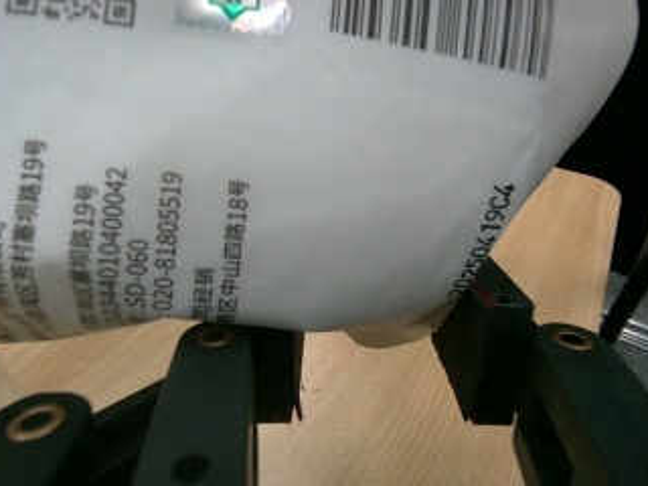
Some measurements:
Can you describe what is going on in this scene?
A white plastic package with printed text and codes fills the upper part of the view. Below it, black gripper jaws with brass-coloured rings at their joints reach in over a light wood-grain surface. The background at the right is mostly dark.
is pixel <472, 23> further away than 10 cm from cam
No
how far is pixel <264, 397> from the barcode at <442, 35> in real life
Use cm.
6.3
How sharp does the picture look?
Slightly soft, but most print is readable.
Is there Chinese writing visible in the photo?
Yes, there is.
